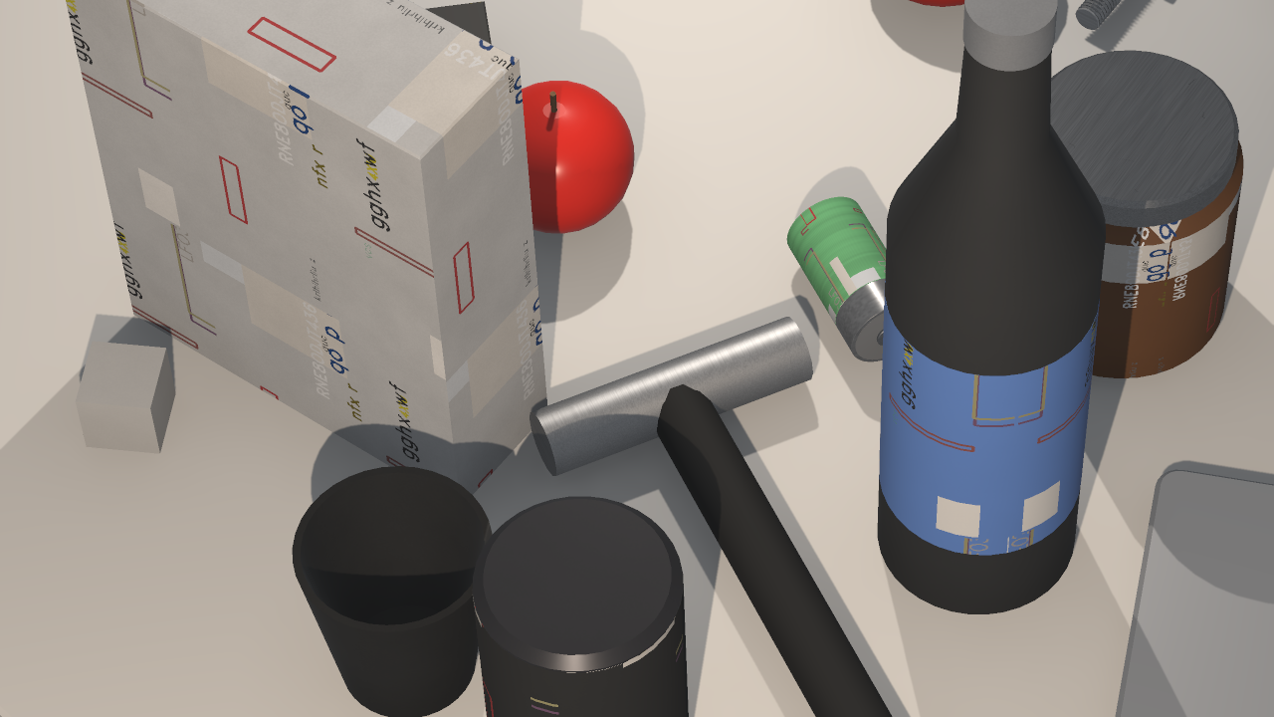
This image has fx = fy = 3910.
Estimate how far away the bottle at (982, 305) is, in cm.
137.7
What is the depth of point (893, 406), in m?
1.415
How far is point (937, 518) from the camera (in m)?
1.441
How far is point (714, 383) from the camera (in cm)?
152.4
